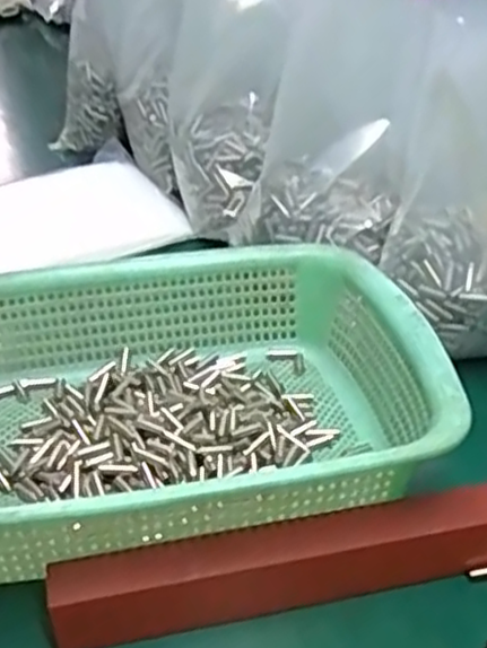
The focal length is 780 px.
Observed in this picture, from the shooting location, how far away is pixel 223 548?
1.202 ft

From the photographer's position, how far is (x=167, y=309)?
0.53 m

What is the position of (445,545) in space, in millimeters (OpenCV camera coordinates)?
(102, 112, 384)

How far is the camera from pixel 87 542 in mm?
364

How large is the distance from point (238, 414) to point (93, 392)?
4.04 inches

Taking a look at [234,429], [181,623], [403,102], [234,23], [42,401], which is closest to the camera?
[181,623]

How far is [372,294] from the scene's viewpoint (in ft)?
1.60

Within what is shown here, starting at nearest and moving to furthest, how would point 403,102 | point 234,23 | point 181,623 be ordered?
point 181,623
point 403,102
point 234,23

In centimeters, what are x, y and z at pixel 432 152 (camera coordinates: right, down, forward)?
(12.6, -11.3, 53.4)

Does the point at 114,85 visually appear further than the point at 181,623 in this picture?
Yes

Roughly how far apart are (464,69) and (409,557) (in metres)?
0.30

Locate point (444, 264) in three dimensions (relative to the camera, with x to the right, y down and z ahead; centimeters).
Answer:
(13.1, -3.8, 51.3)

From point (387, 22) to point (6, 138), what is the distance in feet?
3.59

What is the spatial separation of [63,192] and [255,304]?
326 mm

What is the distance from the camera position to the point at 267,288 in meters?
0.54

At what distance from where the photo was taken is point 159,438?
0.44 metres

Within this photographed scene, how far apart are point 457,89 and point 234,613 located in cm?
34.6

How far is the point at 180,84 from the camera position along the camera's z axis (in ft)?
2.30

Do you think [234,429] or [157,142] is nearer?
[234,429]

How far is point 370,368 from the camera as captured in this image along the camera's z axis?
486 mm

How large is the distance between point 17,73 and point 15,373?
40.51 inches

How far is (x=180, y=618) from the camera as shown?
36.1 cm

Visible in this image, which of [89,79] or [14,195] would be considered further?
[89,79]
